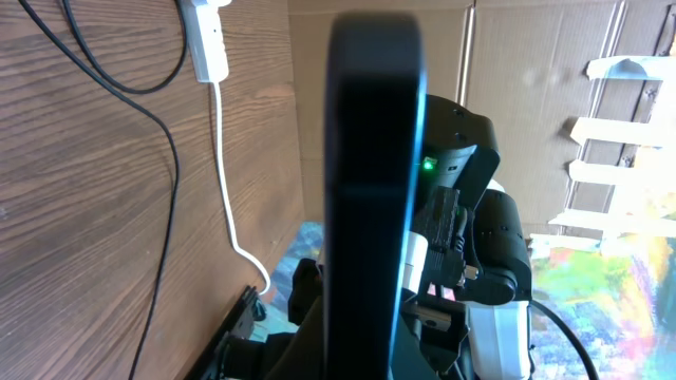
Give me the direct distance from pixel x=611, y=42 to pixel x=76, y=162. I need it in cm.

100.6 cm

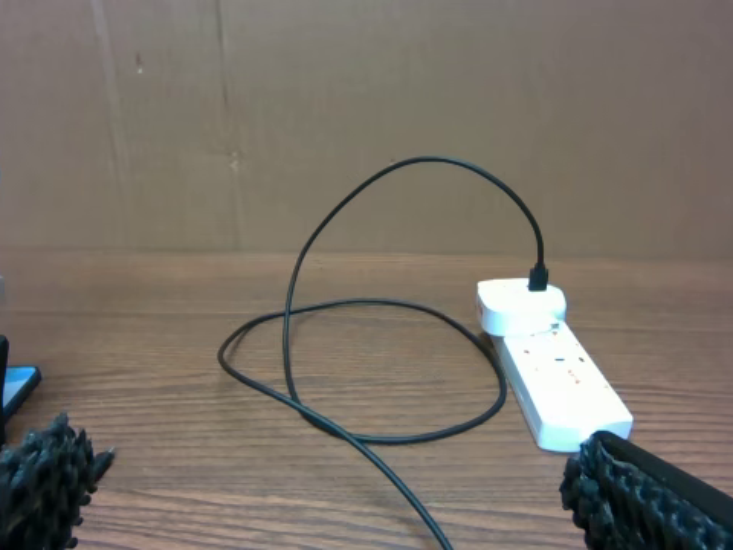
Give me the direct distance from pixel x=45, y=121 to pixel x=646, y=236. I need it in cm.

74.8 cm

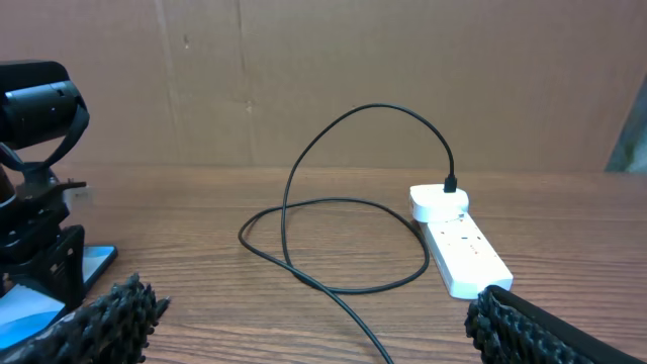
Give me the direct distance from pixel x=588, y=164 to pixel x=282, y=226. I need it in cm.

57.4 cm

